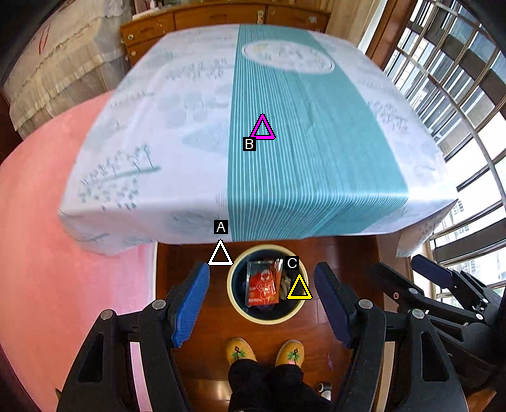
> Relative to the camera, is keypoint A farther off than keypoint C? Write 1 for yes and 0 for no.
1
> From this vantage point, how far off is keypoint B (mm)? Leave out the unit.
212
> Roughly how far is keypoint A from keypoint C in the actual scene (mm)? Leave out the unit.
375
